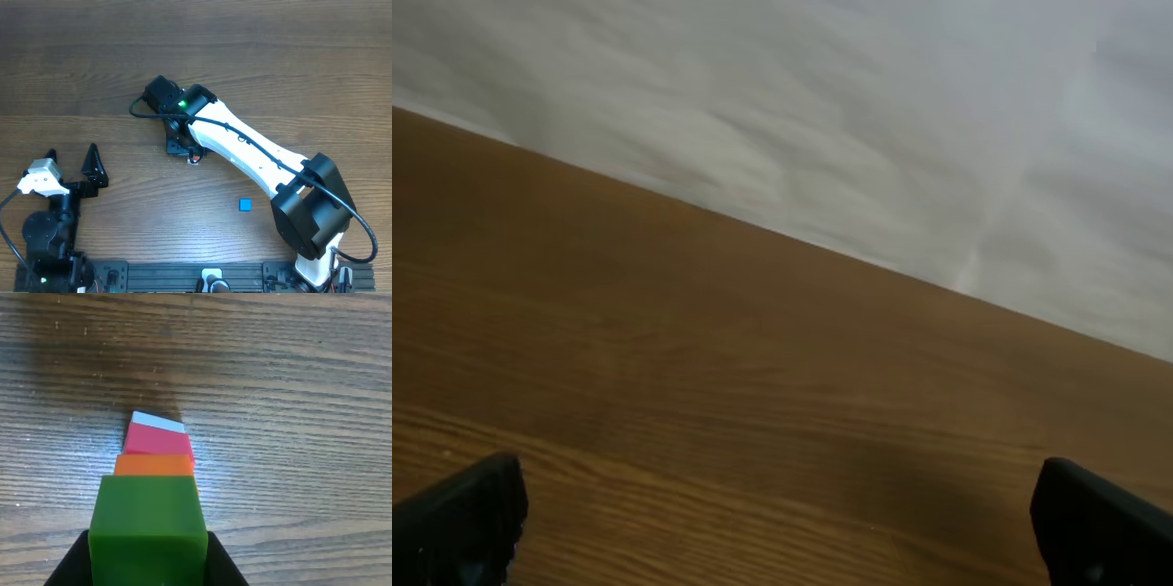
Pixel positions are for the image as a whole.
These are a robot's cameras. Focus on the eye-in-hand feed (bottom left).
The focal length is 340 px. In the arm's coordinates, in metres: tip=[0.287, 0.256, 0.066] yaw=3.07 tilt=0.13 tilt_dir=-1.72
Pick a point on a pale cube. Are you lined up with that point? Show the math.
Pale cube: at (157, 421)
Where the gripper would land: (147, 550)
Error right in the picture ≈ 0.005 m
Error up in the picture ≈ 0.016 m
Picture right, in the arm's axes = (cos(yaw), sin(yaw)) = (cos(3.07), sin(3.07)) = (-0.997, 0.072)
Picture up, in the arm's axes = (-sin(yaw), cos(yaw)) = (-0.072, -0.997)
Move = error right * picture right + error up * picture up = 0.005 * (-0.997, 0.072) + 0.016 * (-0.072, -0.997) = (-0.006, -0.016) m
New position = tip + move = (0.287, 0.256) + (-0.006, -0.016) = (0.281, 0.240) m
Distance to move = sqrt((-0.006)^2 + (-0.016)^2) = 0.017 m
Lined up (within 0.02 m)? 0.017 < 0.02, so yes
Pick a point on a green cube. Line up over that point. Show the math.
Green cube: at (147, 519)
Where the gripper would land: (147, 550)
Error right in the picture ≈ 0.000 m
Error up in the picture ≈ 0.017 m
Picture right, in the arm's axes = (cos(yaw), sin(yaw)) = (cos(3.07), sin(3.07)) = (-0.997, 0.072)
Picture up, in the arm's axes = (-sin(yaw), cos(yaw)) = (-0.072, -0.997)
Move = error right * picture right + error up * picture up = 0.000 * (-0.997, 0.072) + 0.017 * (-0.072, -0.997) = (-0.001, -0.017) m
New position = tip + move = (0.287, 0.256) + (-0.001, -0.017) = (0.286, 0.239) m
Distance to move = sqrt((-0.001)^2 + (-0.017)^2) = 0.017 m
Lined up already (within 0.02 m)? 0.017 < 0.02, so yes
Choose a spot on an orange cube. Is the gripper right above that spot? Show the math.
Orange cube: at (155, 465)
Where the gripper would land: (147, 550)
Error right in the picture ≈ 0.003 m
Error up in the picture ≈ 0.016 m
Picture right, in the arm's axes = (cos(yaw), sin(yaw)) = (cos(3.07), sin(3.07)) = (-0.997, 0.072)
Picture up, in the arm's axes = (-sin(yaw), cos(yaw)) = (-0.072, -0.997)
Move = error right * picture right + error up * picture up = 0.003 * (-0.997, 0.072) + 0.016 * (-0.072, -0.997) = (-0.004, -0.016) m
New position = tip + move = (0.287, 0.256) + (-0.004, -0.016) = (0.283, 0.240) m
Distance to move = sqrt((-0.004)^2 + (-0.016)^2) = 0.016 m
Lined up (within 0.02 m)? 0.016 < 0.02, so yes
